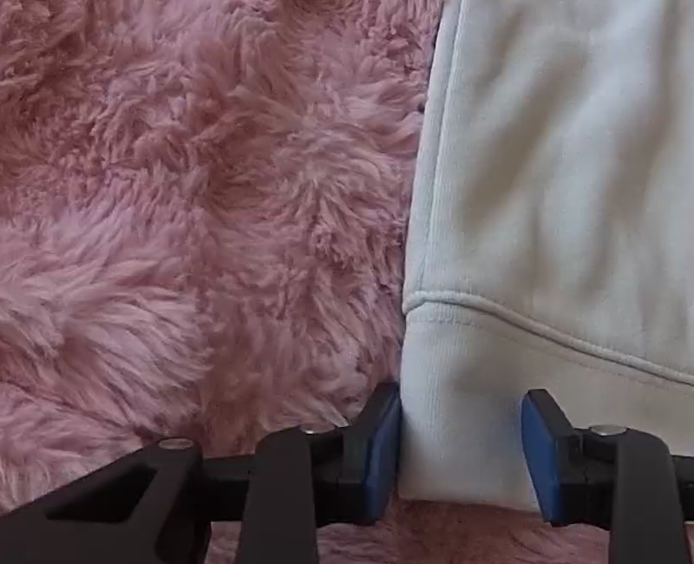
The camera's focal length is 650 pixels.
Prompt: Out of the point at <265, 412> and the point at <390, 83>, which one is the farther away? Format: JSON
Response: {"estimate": "point at <390, 83>"}

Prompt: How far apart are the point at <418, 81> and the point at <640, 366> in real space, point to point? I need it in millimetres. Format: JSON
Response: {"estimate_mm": 111}

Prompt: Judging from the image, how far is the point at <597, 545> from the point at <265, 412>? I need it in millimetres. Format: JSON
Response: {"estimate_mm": 97}

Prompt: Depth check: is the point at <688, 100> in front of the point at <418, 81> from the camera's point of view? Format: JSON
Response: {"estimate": false}

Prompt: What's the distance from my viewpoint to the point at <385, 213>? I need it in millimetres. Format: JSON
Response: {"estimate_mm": 173}

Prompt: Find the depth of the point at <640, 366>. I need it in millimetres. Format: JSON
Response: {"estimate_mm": 182}

